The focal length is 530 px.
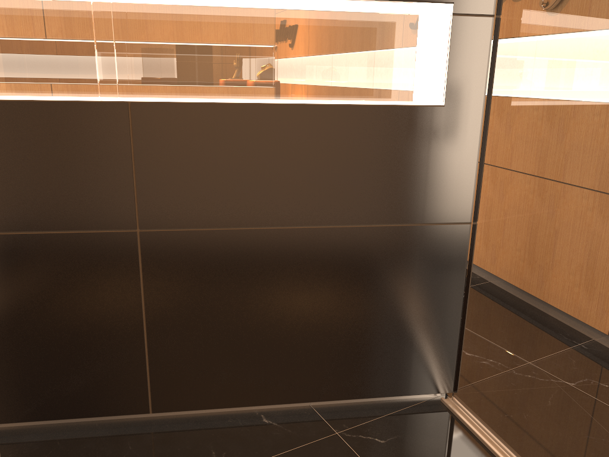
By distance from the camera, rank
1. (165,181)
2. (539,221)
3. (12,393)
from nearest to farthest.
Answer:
(539,221) < (165,181) < (12,393)

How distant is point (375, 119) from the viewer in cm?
220

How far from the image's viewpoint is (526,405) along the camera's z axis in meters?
2.13

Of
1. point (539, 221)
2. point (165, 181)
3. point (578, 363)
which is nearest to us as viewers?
point (578, 363)

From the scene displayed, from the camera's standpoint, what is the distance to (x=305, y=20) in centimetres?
206

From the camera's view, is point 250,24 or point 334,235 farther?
point 334,235

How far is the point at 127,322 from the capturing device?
7.51 ft

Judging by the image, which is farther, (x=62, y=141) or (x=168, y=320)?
(x=168, y=320)

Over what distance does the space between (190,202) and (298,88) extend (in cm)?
64

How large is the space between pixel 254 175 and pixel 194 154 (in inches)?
10.1

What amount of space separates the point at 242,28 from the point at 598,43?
4.08ft

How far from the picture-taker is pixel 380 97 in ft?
7.16

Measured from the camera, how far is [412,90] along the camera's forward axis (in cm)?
219

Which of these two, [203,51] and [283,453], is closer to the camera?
[203,51]

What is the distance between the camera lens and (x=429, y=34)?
2.14 metres

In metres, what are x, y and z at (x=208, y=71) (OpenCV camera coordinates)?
(-0.37, -0.61, 2.06)

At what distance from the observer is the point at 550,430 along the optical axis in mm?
2016

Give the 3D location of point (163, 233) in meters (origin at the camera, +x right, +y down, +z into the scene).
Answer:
(-0.59, 0.02, 2.20)

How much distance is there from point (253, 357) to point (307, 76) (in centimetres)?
127

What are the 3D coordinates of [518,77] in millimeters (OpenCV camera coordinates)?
(828, -586, 2043)

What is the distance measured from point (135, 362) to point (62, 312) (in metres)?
0.38

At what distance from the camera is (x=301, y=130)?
2.17 metres

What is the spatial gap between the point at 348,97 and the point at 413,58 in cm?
31
